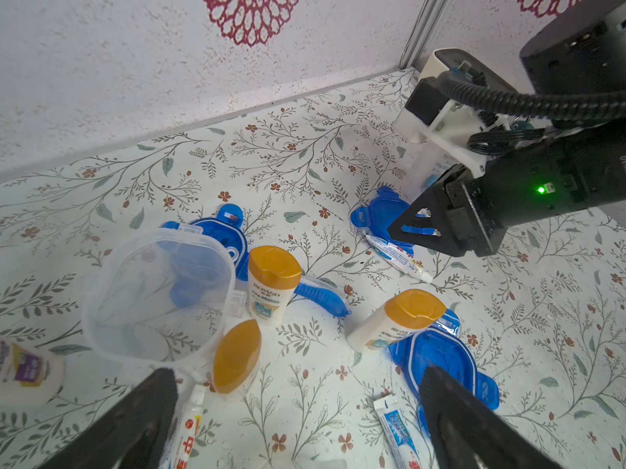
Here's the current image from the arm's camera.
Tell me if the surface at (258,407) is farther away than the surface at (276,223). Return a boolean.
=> False
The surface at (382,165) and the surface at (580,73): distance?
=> 29.1 centimeters.
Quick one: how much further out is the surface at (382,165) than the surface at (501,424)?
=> 37.5 centimeters.
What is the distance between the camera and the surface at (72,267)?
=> 27.0 centimeters.
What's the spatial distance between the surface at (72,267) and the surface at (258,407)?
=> 23.6 centimeters.
